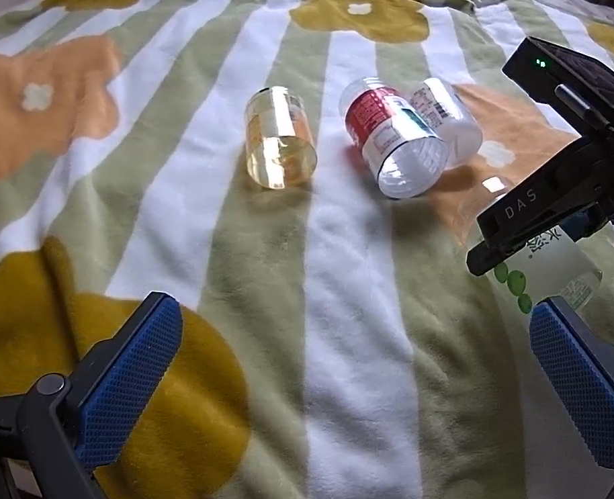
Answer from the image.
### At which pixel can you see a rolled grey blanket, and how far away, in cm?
I don't see a rolled grey blanket.

### Find the distance between pixel (122, 122) and the camera.
approximately 42.0 cm

### Find the distance between pixel (174, 294) and the camera.
approximately 27.7 cm

